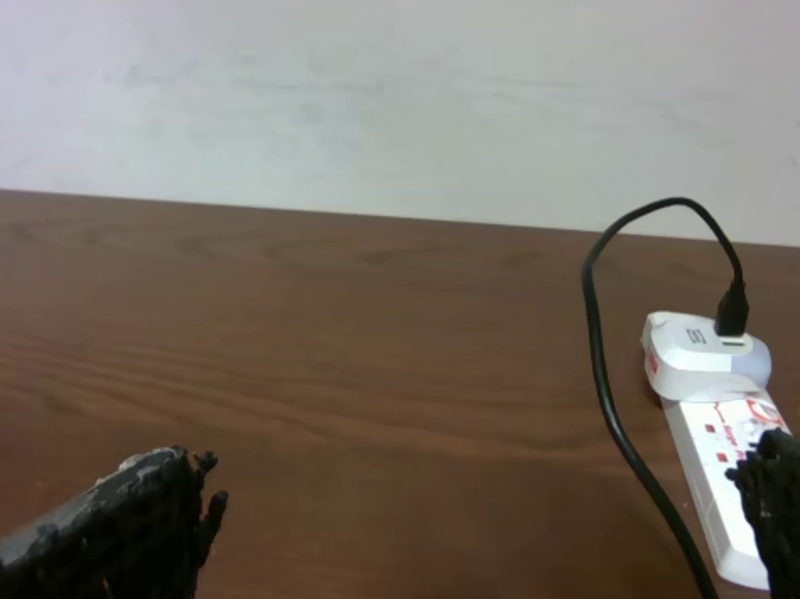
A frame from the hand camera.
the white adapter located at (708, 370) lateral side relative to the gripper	right
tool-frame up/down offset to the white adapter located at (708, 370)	down 10.2 centimetres
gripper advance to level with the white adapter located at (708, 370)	19.9 centimetres
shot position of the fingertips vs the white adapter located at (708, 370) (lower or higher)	lower
